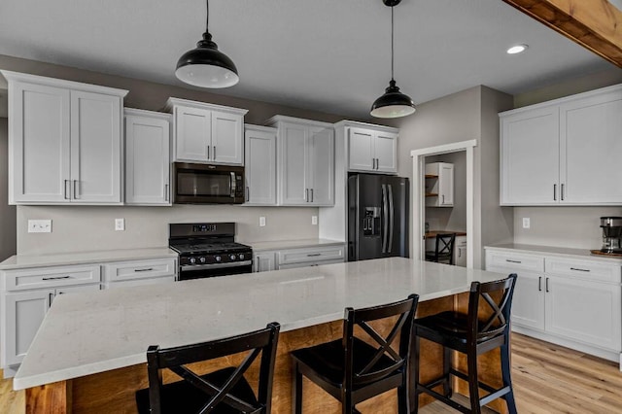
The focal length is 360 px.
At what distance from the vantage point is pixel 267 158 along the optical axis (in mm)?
4090

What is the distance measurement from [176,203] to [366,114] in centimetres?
296

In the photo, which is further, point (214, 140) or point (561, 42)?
point (214, 140)

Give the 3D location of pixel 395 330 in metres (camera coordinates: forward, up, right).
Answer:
(1.45, -0.50, 0.34)

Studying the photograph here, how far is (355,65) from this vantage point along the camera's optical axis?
11.1ft

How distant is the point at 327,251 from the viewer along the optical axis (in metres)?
4.13

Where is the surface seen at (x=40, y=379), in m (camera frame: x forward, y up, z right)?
(0.96, -0.46, -0.73)

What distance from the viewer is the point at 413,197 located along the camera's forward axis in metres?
4.59

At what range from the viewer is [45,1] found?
7.60ft

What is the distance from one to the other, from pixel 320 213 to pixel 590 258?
113 inches

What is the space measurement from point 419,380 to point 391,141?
3.19 metres

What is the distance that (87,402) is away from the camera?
4.14 ft

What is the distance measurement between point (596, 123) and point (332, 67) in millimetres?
2489

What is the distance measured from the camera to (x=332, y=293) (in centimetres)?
180

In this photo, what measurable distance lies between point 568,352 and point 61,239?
470 centimetres

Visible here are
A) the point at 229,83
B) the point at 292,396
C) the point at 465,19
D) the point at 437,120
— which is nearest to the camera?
the point at 292,396

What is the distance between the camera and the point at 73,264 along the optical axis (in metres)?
2.81

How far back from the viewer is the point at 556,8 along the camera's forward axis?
186 cm

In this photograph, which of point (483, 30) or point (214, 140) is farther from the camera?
point (214, 140)

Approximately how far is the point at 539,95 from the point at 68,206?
197 inches

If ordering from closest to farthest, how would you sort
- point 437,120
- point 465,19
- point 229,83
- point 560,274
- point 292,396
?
1. point 292,396
2. point 229,83
3. point 465,19
4. point 560,274
5. point 437,120

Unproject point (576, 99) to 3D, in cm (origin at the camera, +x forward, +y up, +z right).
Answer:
(339, 102, 253)
